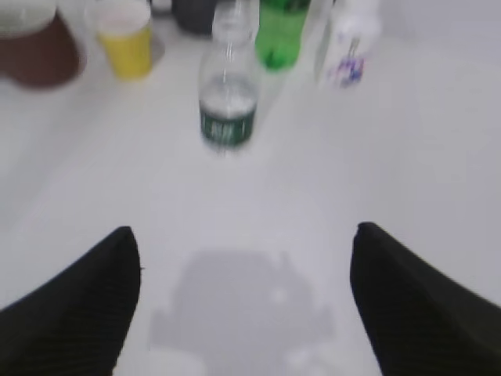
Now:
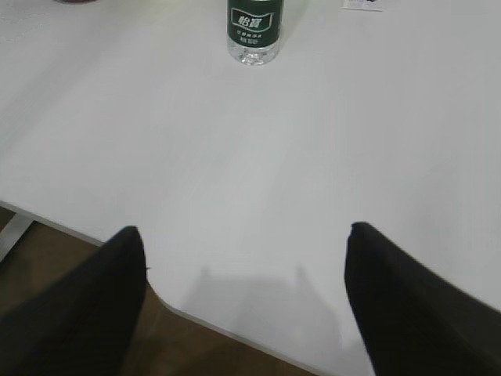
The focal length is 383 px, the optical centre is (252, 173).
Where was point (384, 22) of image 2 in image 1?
[357, 103]
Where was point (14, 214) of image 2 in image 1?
out of view
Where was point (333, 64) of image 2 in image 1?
[306, 155]
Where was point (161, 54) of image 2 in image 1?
[135, 145]
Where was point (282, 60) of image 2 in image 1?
[256, 151]
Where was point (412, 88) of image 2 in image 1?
[382, 182]
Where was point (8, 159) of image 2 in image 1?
out of view
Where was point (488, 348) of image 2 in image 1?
on the gripper
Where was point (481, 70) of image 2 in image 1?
[449, 160]
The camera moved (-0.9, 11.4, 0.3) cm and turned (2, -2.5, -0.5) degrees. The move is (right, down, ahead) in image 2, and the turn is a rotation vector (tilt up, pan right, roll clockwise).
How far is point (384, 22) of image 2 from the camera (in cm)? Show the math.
In image 1: (357, 103)
Lens distortion: small
With the camera's turn undone = (357, 103) rotated by (-2, 2.5, 0.5) degrees = (375, 117)
Parallax in y = 117 − 22 = 95 px
Pixels from centre = 117 − 173 = -56 px
Depth = (focal length × move down − pixels from centre × move ahead) ÷ parallax = (383 × 11.4 − (-56) × 0.3) ÷ 95 = (4366.2 − (-16.8)) ÷ 95 = 4383 ÷ 95 = 46.1 cm
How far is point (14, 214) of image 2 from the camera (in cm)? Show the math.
In image 1: out of view, so can't triangulate
Estimated depth ≈ 31.2 cm
